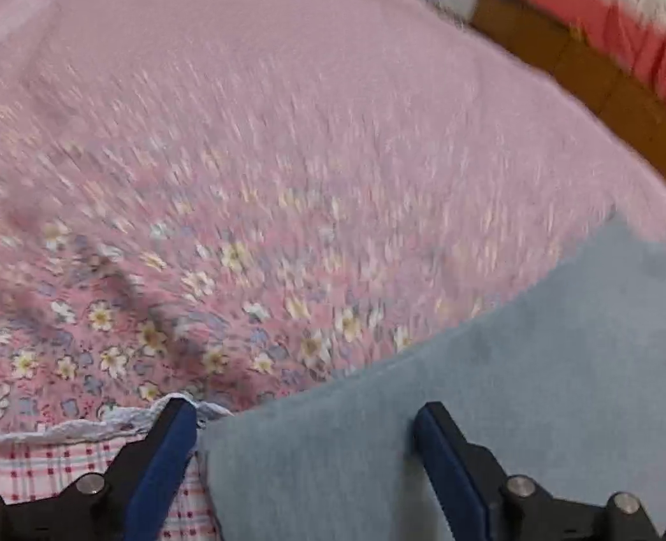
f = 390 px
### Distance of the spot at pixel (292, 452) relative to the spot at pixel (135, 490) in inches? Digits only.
2.2

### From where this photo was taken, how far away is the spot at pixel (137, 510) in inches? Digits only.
2.5

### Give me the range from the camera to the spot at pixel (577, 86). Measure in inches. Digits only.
68.6

